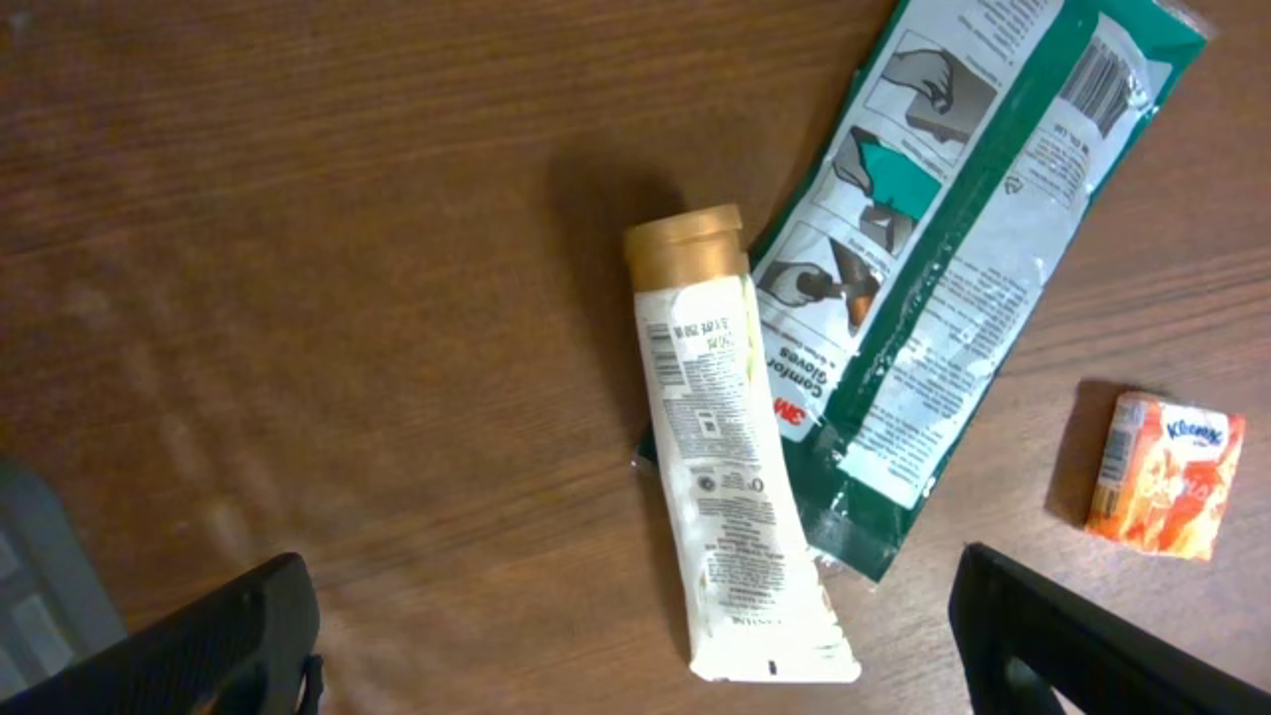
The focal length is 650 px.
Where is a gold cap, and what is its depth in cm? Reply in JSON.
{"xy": [682, 247], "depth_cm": 24.0}
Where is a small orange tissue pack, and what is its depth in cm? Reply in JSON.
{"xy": [1172, 453], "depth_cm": 31.1}
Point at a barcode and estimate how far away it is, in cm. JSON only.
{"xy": [1101, 86], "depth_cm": 29.4}
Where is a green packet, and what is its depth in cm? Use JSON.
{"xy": [1013, 90], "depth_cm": 28.8}
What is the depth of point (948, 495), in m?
0.322
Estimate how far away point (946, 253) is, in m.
0.295
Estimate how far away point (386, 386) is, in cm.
27.4
